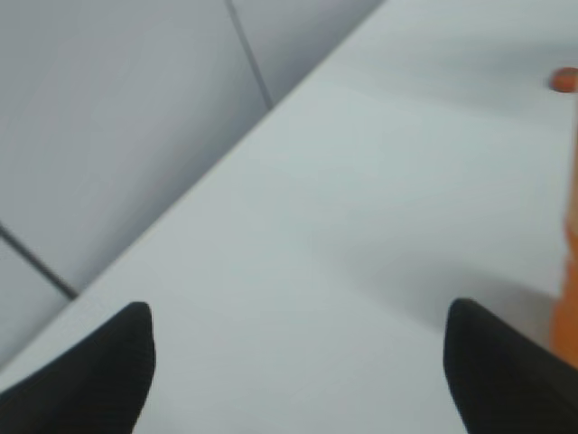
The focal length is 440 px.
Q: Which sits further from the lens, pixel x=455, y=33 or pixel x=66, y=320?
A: pixel x=455, y=33
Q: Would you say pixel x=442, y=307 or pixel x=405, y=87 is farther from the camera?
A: pixel x=405, y=87
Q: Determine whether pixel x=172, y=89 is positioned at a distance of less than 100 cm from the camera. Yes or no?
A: yes
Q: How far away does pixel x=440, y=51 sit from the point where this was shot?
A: 55.6 cm
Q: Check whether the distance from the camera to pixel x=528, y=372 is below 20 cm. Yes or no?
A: yes
